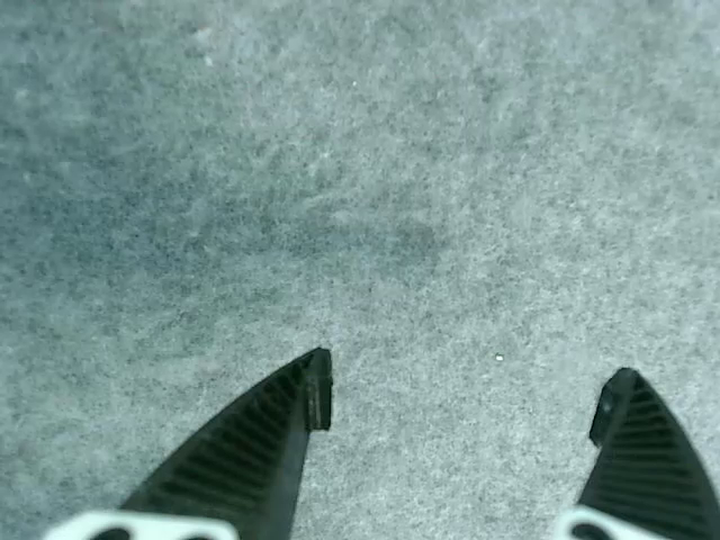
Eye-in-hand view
how far behind the spot at (57, 27), depth-wise, is the spot at (42, 478)? A rough figure will do.
Answer: 23 mm
Let me know whether the spot at (188, 470) is farther from the camera than 60 mm.
[a] No [b] Yes
Answer: [b]
Tell me the distance from the viewpoint to the spot at (299, 309).
[a] 77 mm [b] 168 mm
Answer: [b]
Tell me the distance from the viewpoint to the spot at (303, 413).
[a] 74 mm [b] 164 mm [c] 49 mm [d] 110 mm
Answer: [d]
Is the spot at (601, 321) in excess of 76 mm from the lens?
[a] No [b] Yes
Answer: [b]
